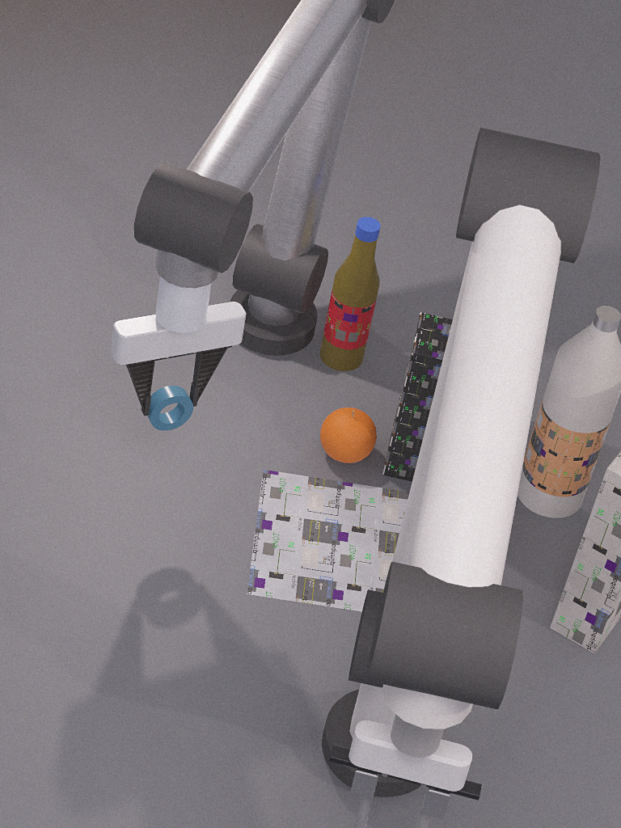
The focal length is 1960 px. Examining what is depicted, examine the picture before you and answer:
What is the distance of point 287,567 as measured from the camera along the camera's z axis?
2.38 m

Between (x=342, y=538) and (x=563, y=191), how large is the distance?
2.731 ft

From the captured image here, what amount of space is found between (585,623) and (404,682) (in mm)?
817

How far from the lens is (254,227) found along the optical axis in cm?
259.9

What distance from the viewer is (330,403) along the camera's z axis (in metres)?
2.60

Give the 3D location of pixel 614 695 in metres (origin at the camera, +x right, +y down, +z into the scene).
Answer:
(0.358, 0.332, 2.313)

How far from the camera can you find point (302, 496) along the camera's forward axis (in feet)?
8.11

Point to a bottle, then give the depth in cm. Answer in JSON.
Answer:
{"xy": [352, 302], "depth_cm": 256.2}

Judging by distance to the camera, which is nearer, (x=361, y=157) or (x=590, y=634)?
(x=590, y=634)

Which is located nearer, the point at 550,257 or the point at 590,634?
the point at 550,257

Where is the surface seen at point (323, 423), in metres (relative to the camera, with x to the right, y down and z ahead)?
(0.017, 0.012, 2.504)

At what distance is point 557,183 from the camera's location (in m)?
1.70

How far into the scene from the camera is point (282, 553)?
239.8cm

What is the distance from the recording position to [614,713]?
7.526 feet

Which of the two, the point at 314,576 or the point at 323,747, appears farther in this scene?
the point at 314,576

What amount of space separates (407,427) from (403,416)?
0.059ft

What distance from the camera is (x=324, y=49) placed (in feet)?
7.50

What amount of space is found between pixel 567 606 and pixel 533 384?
73.7cm
